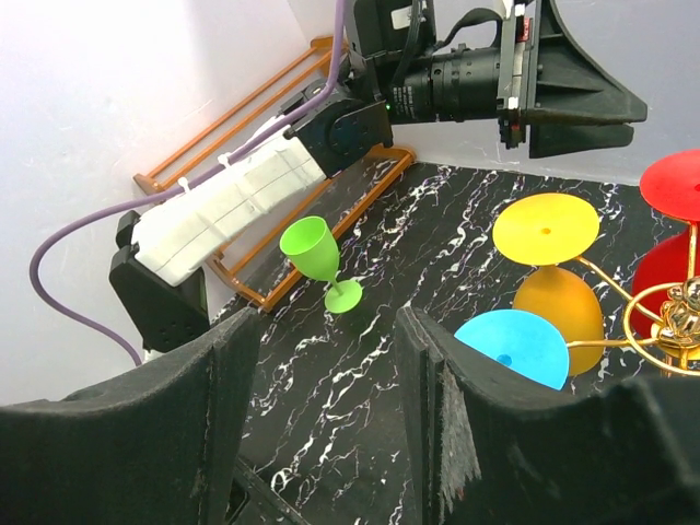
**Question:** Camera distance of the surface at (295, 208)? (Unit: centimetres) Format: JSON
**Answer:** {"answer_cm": 101.3}

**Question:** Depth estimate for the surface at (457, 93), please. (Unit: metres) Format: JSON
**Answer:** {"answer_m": 0.356}

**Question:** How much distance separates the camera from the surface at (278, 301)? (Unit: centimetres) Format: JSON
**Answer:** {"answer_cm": 85.3}

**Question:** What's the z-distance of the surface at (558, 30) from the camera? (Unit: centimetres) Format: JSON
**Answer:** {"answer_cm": 31.7}

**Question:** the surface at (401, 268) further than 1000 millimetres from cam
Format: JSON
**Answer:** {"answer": false}

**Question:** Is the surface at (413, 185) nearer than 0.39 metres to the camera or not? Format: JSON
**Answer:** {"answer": false}

